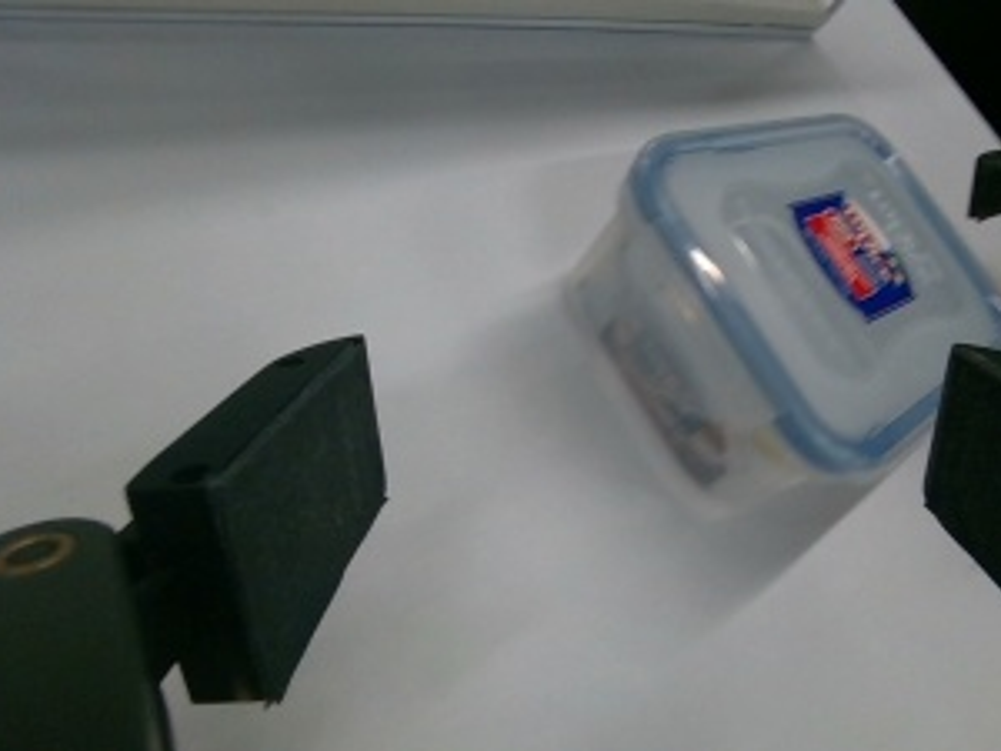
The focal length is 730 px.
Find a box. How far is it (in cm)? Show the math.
Pixel: (809, 285)
Opposite edges: (652, 141), (892, 462)
Size in pixels = √((892 − 652)² + (462 − 141)²) = 401 px
True size ≈ 9.1 cm
Distance from the camera = focal length × true size / size in pixels = 730 × 9.1 / 401 = 16.6 cm
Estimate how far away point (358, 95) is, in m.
0.201
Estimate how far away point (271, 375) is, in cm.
8.9
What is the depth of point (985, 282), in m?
0.225
